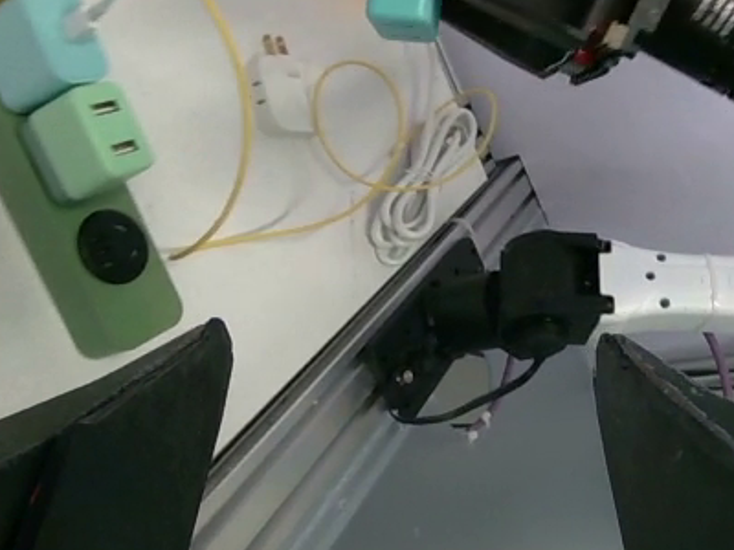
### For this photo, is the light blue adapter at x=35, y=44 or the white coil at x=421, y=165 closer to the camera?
the light blue adapter

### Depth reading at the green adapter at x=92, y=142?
~11.9 in

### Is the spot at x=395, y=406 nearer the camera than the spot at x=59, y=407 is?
nope

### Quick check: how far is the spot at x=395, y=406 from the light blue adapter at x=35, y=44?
~13.3 in

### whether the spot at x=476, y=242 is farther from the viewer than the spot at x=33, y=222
yep

